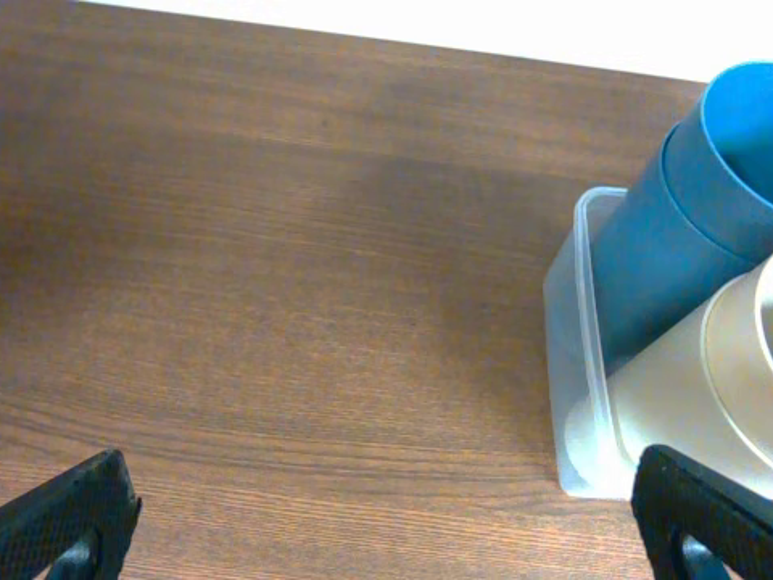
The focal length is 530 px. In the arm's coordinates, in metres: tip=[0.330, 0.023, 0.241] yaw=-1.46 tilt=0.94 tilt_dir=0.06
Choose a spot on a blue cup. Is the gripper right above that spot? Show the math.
Blue cup: at (662, 266)
Where the gripper would land: (359, 537)
Gap right in the picture ≈ 0.144 m
Gap up in the picture ≈ 0.117 m
Picture right, in the arm's axes = (cos(yaw), sin(yaw)) = (cos(-1.46), sin(-1.46)) = (0.111, -0.994)
Picture up, in the arm's axes = (-sin(yaw), cos(yaw)) = (0.994, 0.111)
Move = gap right × picture right + gap up × picture up = 0.144 × (0.111, -0.994) + 0.117 × (0.994, 0.111) = (0.132, -0.130) m
Goal = tip + move = (0.330, 0.023) + (0.132, -0.130) = (0.462, -0.107) m
Length of the move = √(0.132² + (-0.130)²) = 0.185 m
Lined up (within 0.02 m)? 0.185 ≥ 0.02, so no
